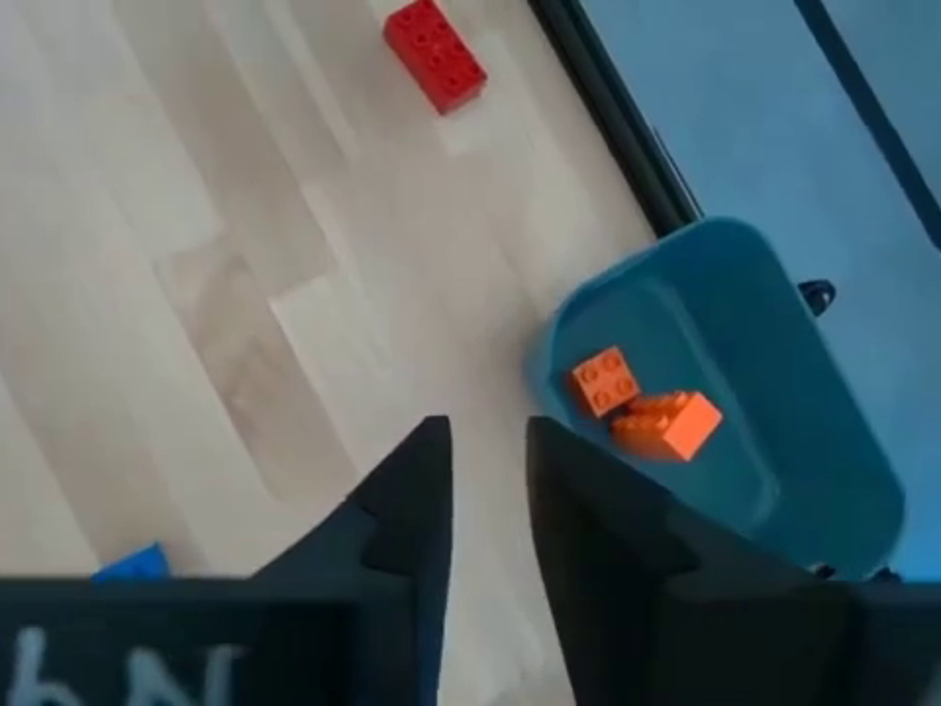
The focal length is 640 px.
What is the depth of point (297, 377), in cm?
36.3
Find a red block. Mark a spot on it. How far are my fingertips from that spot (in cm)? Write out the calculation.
Where the fingertips would meet: pixel (475, 462), depth ≈ 10.9 cm
Red block: pixel (426, 42), depth ≈ 38.1 cm
Ahead = object depth − fingertip depth = 38.1 − 10.9 = 27.2 cm
Right of the fingertips ≈ -0.3 cm
Down from the fingertips ≈ -20.6 cm
Straight-line distance = √(ahead² + right² + down²) = √(27.2² + (-0.3)² + (-20.6)²) = 34.1 cm
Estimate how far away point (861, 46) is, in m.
1.474
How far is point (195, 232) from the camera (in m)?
0.361
